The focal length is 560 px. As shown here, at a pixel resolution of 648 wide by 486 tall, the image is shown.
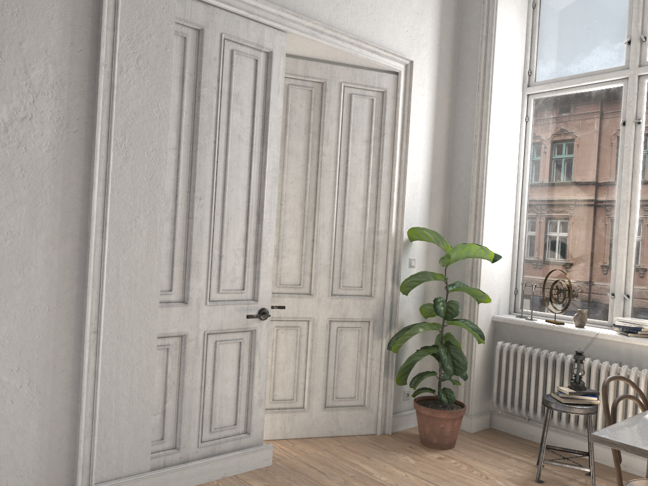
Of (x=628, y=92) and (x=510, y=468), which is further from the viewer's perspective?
(x=628, y=92)

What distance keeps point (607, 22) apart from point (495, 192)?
154 centimetres

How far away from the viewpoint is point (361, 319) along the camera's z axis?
14.1 feet

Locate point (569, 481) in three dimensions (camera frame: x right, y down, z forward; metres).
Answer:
(1.62, 1.53, 3.69)

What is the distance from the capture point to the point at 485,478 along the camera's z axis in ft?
12.0

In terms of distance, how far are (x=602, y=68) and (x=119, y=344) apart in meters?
4.04

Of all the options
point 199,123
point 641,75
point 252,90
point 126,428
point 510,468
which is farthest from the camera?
point 641,75

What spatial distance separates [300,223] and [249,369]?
1.16 metres

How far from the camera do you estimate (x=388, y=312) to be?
14.3 feet

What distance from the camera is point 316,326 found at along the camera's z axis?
4.20 metres

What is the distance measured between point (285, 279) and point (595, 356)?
7.69 ft

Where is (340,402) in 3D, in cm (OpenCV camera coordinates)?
(12, 118, 429)

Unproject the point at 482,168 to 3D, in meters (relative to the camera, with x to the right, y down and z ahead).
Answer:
(1.29, -0.65, 4.57)

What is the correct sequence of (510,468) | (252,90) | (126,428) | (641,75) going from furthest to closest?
(641,75), (510,468), (252,90), (126,428)

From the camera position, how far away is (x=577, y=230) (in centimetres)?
448

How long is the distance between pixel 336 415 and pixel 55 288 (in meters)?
2.33

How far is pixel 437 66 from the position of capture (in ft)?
15.2

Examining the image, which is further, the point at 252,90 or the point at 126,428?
the point at 252,90

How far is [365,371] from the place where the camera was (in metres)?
4.35

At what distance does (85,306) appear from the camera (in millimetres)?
2827

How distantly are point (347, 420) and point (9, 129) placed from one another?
301 centimetres

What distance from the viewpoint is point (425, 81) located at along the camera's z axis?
4.55 meters
